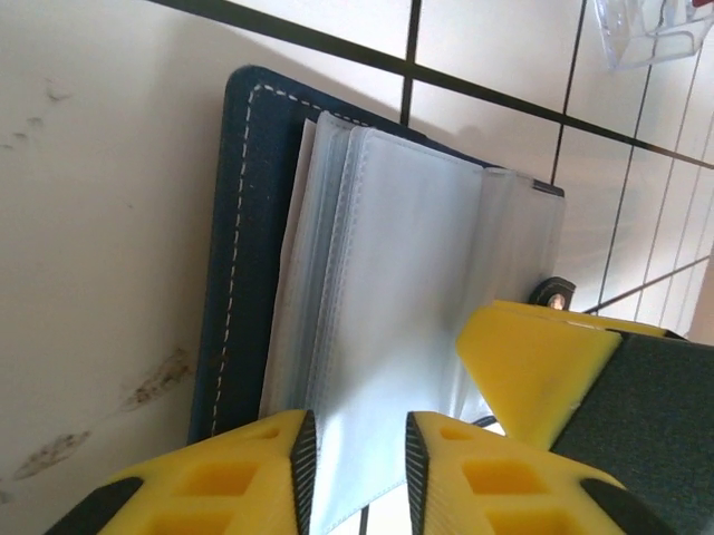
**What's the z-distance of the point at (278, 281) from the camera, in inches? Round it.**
4 inches

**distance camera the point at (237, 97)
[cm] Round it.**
8 centimeters

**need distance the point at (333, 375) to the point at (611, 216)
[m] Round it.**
0.23 meters

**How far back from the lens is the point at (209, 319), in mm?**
87 millimeters

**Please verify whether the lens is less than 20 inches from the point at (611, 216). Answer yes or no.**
yes

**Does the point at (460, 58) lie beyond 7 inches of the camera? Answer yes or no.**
no

